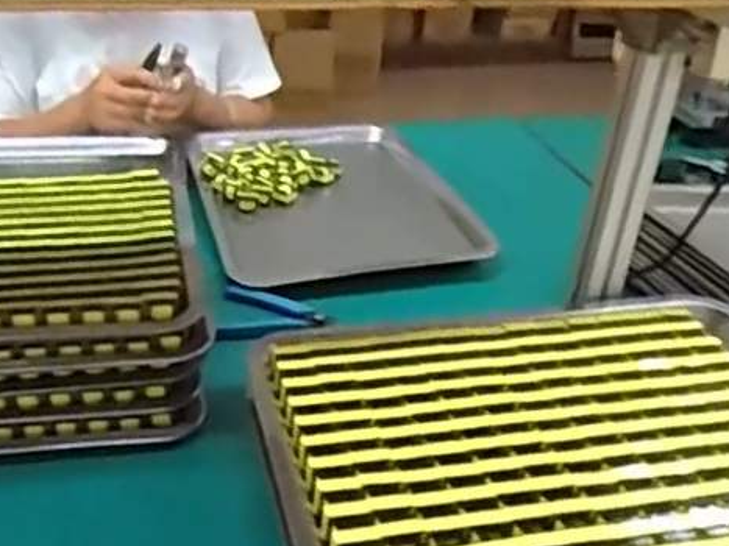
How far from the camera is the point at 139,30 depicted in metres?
1.318

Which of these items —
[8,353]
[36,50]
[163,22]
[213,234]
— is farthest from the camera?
[163,22]

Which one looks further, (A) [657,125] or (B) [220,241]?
(B) [220,241]

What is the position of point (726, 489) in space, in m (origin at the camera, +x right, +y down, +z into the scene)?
(0.204, 0.125, 0.517)

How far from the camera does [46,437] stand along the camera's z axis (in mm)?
636

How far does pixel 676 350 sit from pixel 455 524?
0.258m

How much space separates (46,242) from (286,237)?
0.399 m

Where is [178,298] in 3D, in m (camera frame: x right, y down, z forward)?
(-0.136, 0.019, 0.618)

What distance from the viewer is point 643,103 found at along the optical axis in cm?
65.8

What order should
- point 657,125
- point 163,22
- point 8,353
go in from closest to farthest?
point 8,353 < point 657,125 < point 163,22

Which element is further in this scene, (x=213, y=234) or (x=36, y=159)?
(x=36, y=159)

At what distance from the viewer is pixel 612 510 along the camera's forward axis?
1.634 feet

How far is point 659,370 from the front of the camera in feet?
2.061

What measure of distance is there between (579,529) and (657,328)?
0.233 meters

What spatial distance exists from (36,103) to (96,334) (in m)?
0.770

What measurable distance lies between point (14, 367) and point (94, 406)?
7.0 cm

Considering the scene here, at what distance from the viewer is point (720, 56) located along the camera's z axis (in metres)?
0.625

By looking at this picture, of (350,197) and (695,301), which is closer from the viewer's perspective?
(695,301)

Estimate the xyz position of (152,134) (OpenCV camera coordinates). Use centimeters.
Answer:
(-28.4, -18.3, 114.3)

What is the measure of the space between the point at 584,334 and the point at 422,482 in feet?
0.690

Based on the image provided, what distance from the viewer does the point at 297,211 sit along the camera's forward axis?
1.056m

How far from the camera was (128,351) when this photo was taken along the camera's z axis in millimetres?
616

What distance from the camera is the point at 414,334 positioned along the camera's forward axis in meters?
0.639
